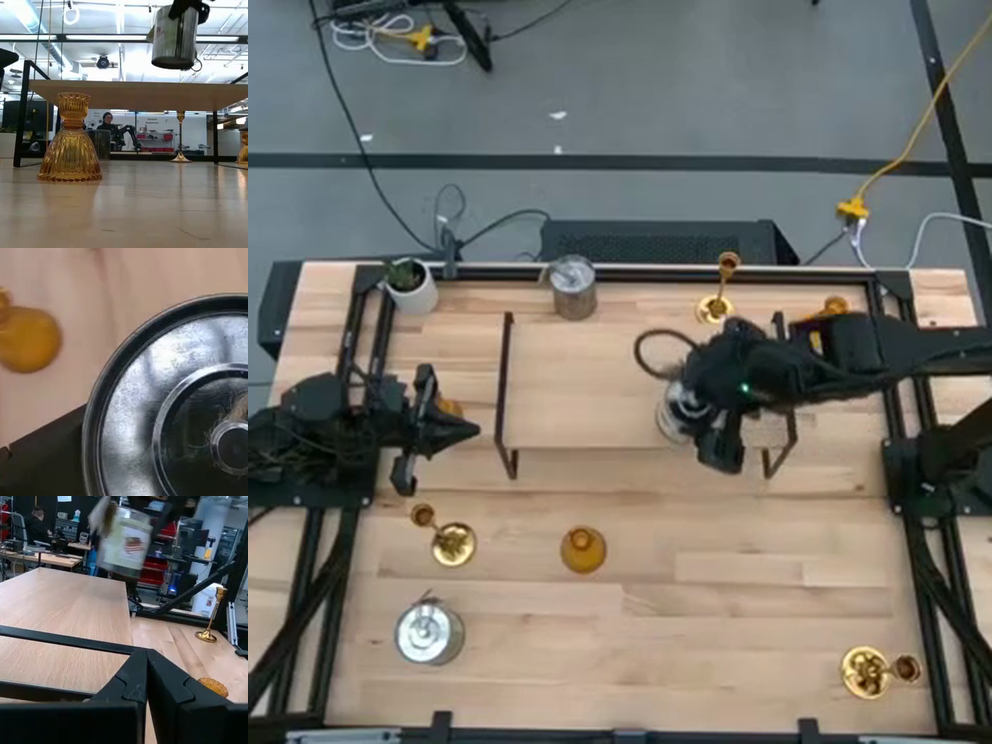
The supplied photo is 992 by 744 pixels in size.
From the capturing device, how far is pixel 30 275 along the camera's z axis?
16.31 inches

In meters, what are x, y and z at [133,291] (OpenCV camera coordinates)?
(0.007, -0.053, 0.236)

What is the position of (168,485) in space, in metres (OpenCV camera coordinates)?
(0.011, 0.027, 0.087)

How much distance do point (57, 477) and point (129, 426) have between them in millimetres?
23

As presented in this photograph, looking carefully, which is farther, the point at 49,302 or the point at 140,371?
the point at 49,302

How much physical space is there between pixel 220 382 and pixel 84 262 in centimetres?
35.0

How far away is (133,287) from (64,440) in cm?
17.2

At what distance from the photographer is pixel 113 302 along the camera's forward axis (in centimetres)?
39.4

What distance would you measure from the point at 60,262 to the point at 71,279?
24 millimetres

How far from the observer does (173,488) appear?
0.284 ft

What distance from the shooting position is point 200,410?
9.0cm

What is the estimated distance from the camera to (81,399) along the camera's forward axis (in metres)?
0.375

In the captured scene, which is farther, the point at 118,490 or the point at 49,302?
the point at 49,302

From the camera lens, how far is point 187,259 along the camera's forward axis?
0.239 meters

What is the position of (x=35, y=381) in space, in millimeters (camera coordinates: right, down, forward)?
(-85, 9, 385)

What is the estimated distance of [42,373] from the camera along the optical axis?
386mm

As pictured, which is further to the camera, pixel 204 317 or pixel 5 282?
pixel 5 282

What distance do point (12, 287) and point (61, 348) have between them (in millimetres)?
90

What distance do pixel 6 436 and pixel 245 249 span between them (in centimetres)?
28.1

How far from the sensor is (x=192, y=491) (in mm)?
86

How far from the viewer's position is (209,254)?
23.8 cm
